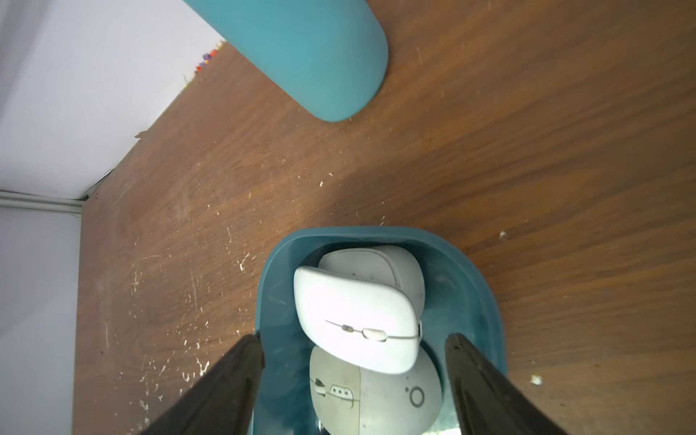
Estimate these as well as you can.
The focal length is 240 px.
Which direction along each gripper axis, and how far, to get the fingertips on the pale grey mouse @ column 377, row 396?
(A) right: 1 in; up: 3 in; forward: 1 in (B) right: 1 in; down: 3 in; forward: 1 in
B

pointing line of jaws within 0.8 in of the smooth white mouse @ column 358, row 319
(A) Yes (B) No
B

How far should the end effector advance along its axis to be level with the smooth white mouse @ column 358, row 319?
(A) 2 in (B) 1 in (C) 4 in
A

